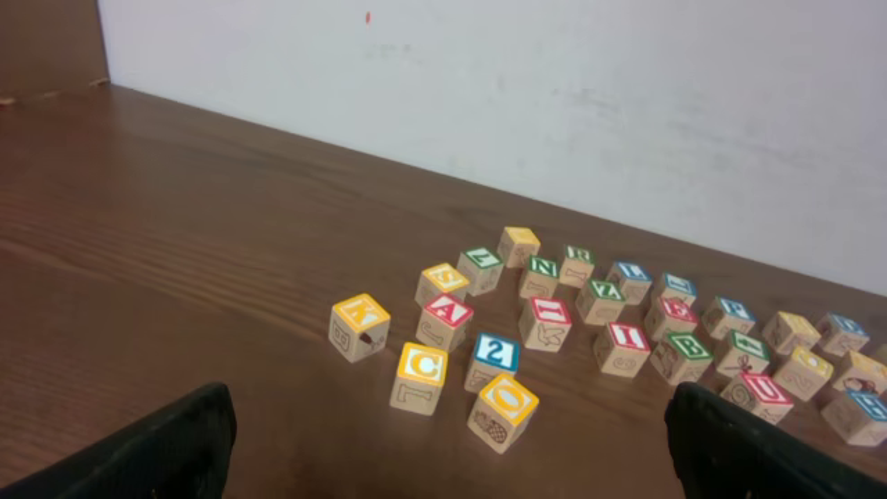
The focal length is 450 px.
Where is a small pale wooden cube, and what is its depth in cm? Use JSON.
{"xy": [620, 347], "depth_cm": 34.4}
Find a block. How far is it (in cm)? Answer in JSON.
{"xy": [506, 402], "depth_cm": 27.3}
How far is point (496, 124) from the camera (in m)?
0.58
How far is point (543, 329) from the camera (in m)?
0.35
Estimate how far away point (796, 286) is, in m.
0.58
